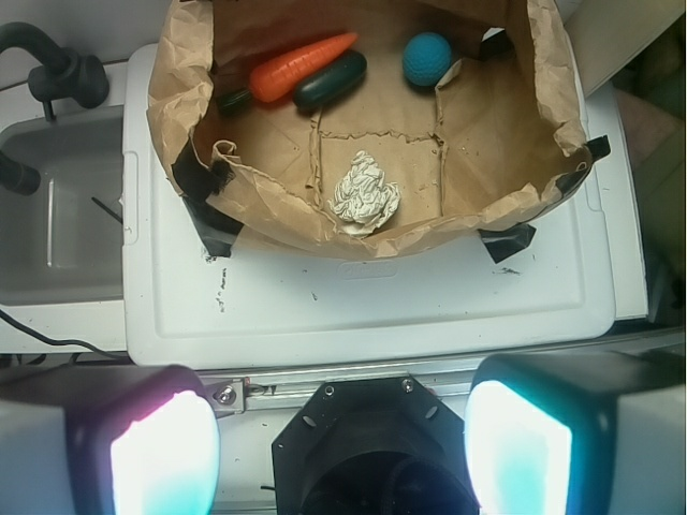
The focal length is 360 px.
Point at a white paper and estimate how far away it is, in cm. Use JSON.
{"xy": [366, 194], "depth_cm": 26.2}
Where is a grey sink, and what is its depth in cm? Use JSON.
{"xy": [58, 215], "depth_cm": 36.1}
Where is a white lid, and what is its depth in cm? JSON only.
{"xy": [376, 302], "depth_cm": 28.6}
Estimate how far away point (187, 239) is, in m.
0.298
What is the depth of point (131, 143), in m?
0.310
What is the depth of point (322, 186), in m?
0.298
